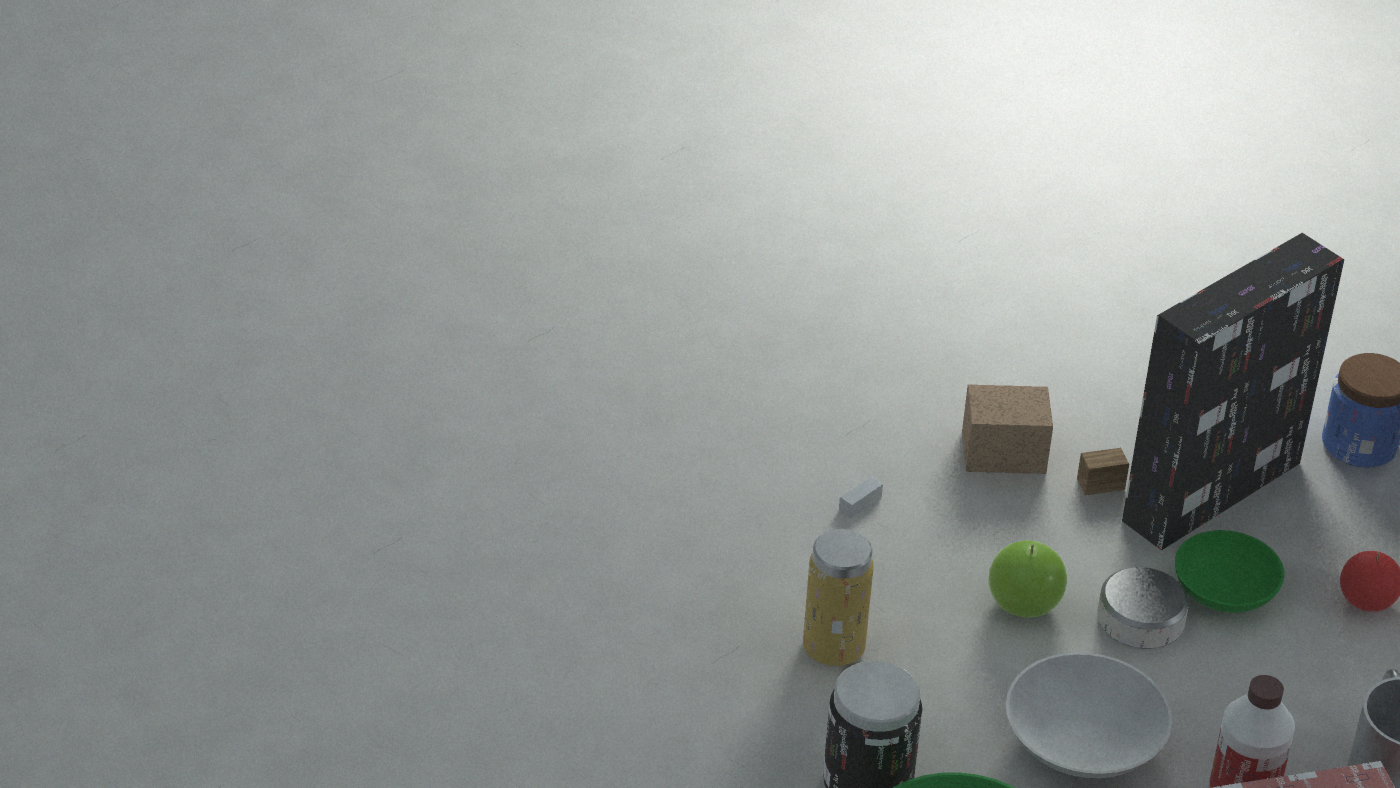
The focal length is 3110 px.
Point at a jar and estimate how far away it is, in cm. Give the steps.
Location: (838, 597)
Endpoints: (807, 594), (869, 600)
Apparent span = sqrt((869 - 807)^2 + (600 - 594)^2) = 62 px
True span ≈ 5.8 cm
Depth = focal length * true span / apparent span = 3110 * 5.8 / 62 = 290.9 cm
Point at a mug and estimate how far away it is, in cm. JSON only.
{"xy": [1380, 727], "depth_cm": 288.5}
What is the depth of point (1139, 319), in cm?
337.6
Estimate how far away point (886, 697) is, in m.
2.765
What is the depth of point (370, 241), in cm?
343.1
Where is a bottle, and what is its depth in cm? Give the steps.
Location: (1254, 736)
Endpoints: (1221, 727), (1291, 742)
Apparent span = sqrt((1291 - 1221)^2 + (742 - 727)^2) = 72 px
True span ≈ 6.2 cm
Depth = focal length * true span / apparent span = 3110 * 6.2 / 72 = 267.8 cm
